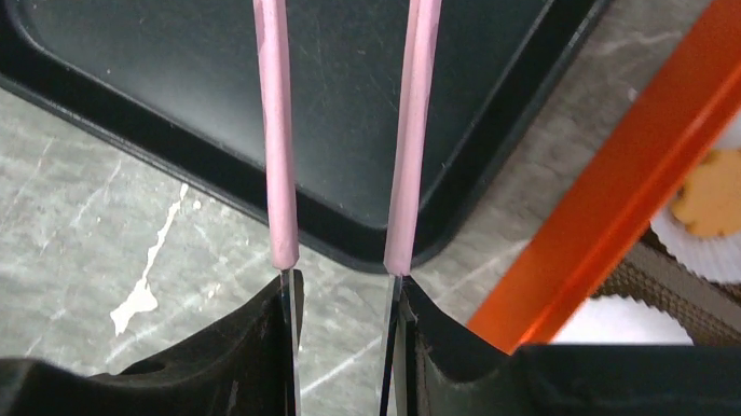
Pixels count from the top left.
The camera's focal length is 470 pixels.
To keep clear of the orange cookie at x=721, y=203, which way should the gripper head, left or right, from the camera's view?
Left.
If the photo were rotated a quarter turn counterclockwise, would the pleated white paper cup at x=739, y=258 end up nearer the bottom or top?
Top.
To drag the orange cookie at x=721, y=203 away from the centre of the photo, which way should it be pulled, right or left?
Right.
